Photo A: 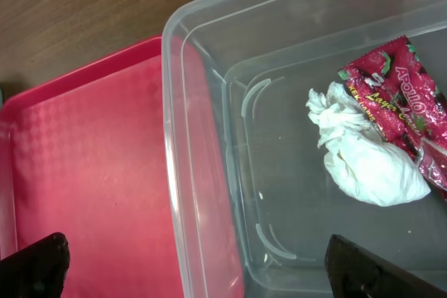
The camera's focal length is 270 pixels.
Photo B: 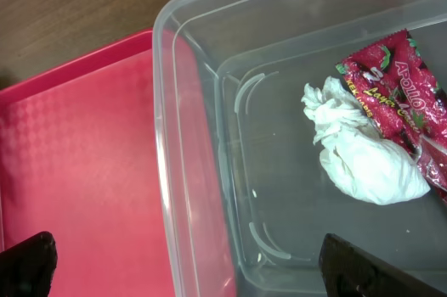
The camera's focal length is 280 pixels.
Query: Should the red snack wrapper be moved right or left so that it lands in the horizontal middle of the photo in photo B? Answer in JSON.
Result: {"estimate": "left"}
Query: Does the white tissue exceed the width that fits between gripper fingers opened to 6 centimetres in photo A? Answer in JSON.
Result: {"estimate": false}
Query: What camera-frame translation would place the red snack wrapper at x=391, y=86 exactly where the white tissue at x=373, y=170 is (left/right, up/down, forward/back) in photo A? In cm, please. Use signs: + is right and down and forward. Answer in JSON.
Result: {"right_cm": -2.2, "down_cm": 5.3, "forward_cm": -1.6}
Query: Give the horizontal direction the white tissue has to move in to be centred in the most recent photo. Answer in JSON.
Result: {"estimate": "left"}
